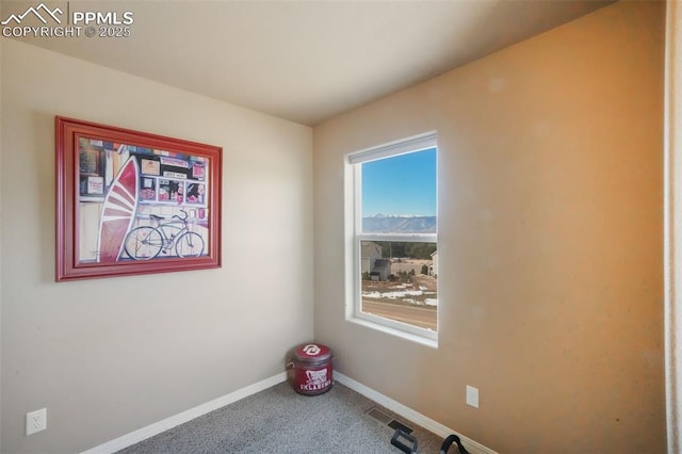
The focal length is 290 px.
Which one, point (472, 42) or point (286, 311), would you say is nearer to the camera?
point (472, 42)

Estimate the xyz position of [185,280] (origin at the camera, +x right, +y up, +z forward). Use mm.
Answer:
(-1168, -405, 2219)

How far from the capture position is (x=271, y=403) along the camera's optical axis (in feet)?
7.89

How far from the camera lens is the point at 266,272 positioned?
2.69 m

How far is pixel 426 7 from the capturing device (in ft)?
4.60

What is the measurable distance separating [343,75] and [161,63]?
3.80 ft

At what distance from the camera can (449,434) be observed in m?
1.96

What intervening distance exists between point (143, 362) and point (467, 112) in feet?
8.98

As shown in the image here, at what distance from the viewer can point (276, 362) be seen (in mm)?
2730

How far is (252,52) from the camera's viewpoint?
1.75 meters

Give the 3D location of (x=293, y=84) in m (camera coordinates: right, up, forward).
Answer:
(-0.34, 1.03, 2.13)

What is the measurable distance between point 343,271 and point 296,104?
4.96 feet

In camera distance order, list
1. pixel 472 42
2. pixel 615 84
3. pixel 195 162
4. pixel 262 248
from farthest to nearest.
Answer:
pixel 262 248 > pixel 195 162 > pixel 472 42 > pixel 615 84

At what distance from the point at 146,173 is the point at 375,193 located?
1.76m

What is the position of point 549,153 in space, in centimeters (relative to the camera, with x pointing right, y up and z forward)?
(111, 39, 157)

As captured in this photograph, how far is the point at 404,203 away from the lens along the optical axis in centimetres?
242

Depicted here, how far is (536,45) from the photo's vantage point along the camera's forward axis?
162 cm

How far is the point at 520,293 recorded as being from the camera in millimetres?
1675

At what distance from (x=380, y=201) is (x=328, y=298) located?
3.51 feet

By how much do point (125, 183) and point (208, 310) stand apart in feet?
3.57

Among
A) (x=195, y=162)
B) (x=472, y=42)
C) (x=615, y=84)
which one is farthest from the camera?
(x=195, y=162)

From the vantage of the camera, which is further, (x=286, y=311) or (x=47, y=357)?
(x=286, y=311)
